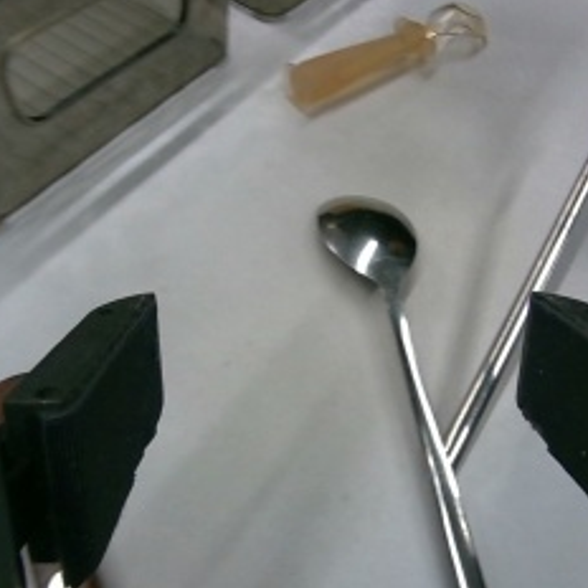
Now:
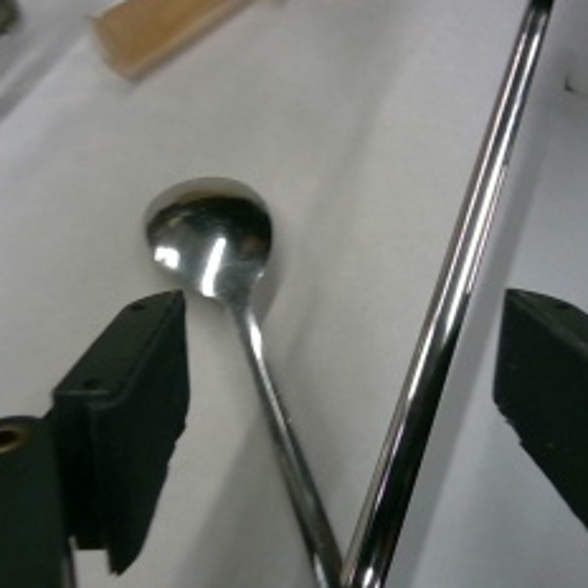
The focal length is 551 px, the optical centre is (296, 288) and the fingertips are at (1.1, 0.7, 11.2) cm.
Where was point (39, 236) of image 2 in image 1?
[232, 216]
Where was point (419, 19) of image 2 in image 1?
[536, 106]
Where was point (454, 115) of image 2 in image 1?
[559, 183]
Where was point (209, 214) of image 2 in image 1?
[366, 221]
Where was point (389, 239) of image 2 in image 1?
[502, 267]
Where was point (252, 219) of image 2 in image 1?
[398, 229]
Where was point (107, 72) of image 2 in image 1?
[289, 106]
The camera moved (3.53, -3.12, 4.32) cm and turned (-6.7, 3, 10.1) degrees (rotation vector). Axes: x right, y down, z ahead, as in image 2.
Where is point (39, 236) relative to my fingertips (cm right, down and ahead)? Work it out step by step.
Same point in image 1: (232, 216)
Lens distortion: small
Without the rotation = (232, 216) rotated by (6.7, -3, -10.1) degrees = (183, 164)
Shift in x = 183 - 39 = 144 px
Pixels from centre = 183 - 296 = -113 px
Depth = (focal length × move right - pixels from centre × move ahead) / shift = (551 × 3.53 - (-113) × 4.32) / 144 = (1945.03 - (-488.16)) / 144 = 2433.19 / 144 = 16.9 cm
Right of the camera = (x - centre x) × depth / focal length = (39 - 296) × 16.9 / 551 = -7.9 cm
Down from the camera = (y - centre y) × depth / focal length = (236 - 288) × 16.9 / 551 = -1.6 cm
Offset = (right, down, depth) - fingertips = (-7.9, -1.6, 16.9) - (1.1, 0.7, 11.2) = (-9.0, -2.3, 5.7) cm
Would closing now pinch that exact spot? no
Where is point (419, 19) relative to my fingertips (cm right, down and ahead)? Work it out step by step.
Same point in image 1: (536, 106)
Lens distortion: small
Without the rotation = (536, 106) rotated by (6.7, -3, -10.1) degrees = (472, -3)
Shift in x = 472 - 419 = 53 px
Pixels from centre = 472 - 296 = 176 px
Depth = (focal length × move right - pixels from centre × move ahead) / shift = (551 × 3.53 - 176 × 4.32) / 53 = (1945.03 - 760.32) / 53 = 1184.71 / 53 = 22.4 cm
Right of the camera = (x - centre x) × depth / focal length = (419 - 296) × 22.4 / 551 = 5.0 cm
Down from the camera = (y - centre y) × depth / focal length = (19 - 288) × 22.4 / 551 = -10.9 cm
Offset = (right, down, depth) - fingertips = (5.0, -10.9, 22.4) - (1.1, 0.7, 11.2) = (3.9, -11.6, 11.2) cm
Would closing now pinch that exact spot? no
